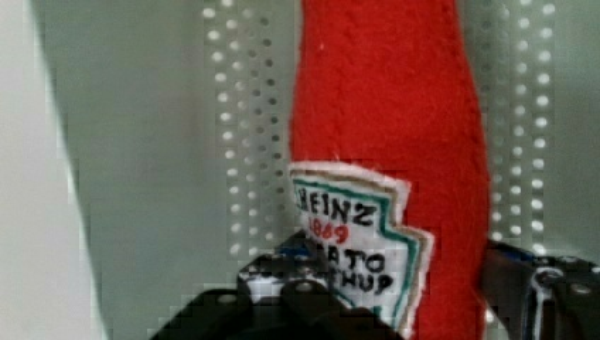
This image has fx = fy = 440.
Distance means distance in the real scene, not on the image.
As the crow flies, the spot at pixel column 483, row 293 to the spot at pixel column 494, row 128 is 0.070 meters.
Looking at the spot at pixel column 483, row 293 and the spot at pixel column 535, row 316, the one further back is the spot at pixel column 483, row 293.
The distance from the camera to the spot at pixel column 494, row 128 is 0.183 meters.
